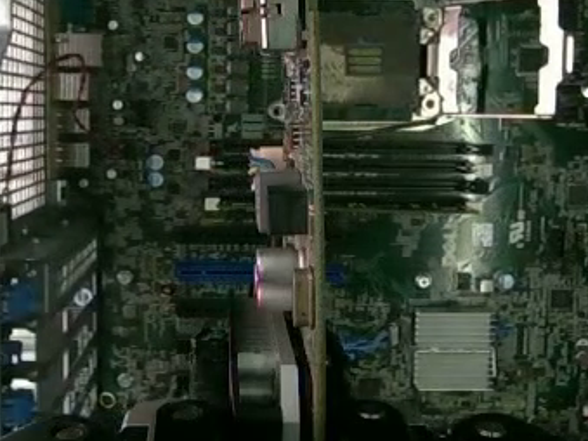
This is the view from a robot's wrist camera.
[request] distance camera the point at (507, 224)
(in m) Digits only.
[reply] 0.389
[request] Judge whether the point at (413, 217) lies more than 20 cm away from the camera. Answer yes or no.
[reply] yes
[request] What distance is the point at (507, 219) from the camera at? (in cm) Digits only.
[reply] 38.8
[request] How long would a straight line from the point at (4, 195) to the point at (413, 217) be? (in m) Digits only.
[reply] 0.220
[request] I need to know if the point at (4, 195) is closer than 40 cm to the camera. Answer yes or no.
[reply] yes
